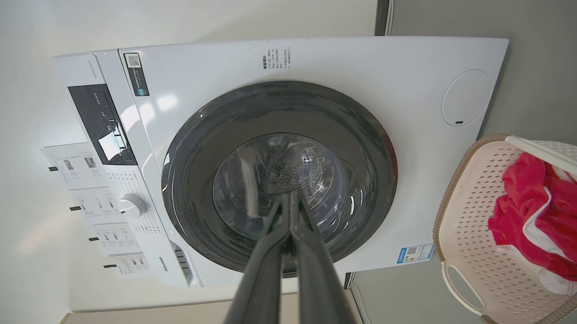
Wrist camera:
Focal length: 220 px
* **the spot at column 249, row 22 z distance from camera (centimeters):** 64.4
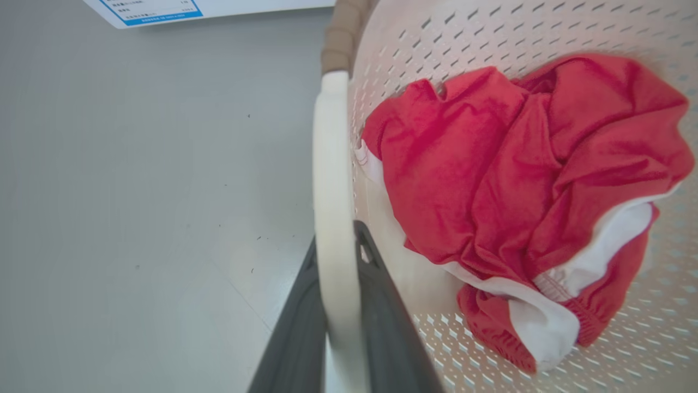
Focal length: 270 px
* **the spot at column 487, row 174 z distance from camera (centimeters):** 18.6
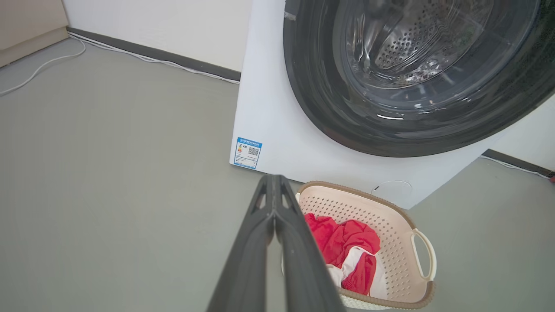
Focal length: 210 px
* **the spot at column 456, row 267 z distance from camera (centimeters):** 57.3
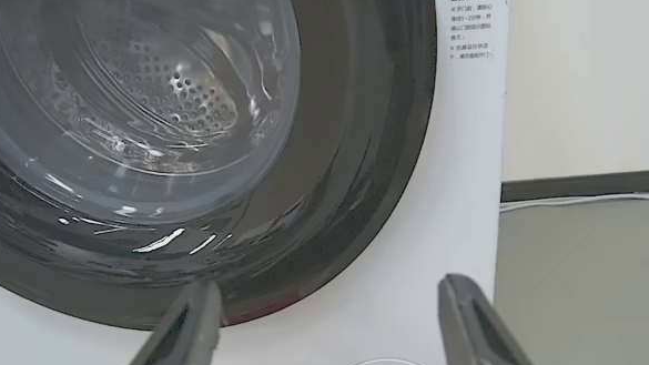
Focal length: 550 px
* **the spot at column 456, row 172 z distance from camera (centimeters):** 45.0
